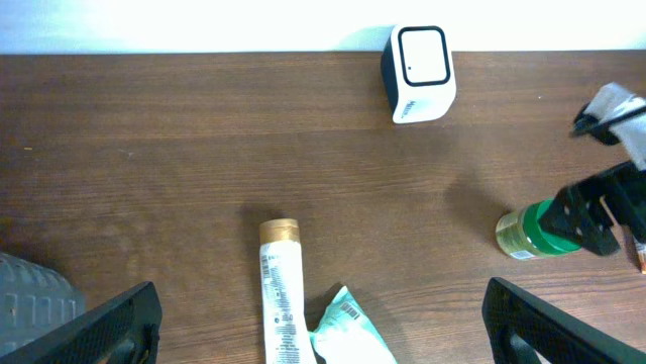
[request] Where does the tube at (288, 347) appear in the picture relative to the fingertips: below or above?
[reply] Below.
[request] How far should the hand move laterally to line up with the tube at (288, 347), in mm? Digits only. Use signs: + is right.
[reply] -39
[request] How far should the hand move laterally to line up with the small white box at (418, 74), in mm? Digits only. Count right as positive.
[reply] 130
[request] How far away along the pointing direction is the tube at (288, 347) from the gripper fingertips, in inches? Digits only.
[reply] 6.5
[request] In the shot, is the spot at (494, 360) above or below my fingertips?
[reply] Below.
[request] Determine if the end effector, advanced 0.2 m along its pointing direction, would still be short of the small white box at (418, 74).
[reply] Yes.
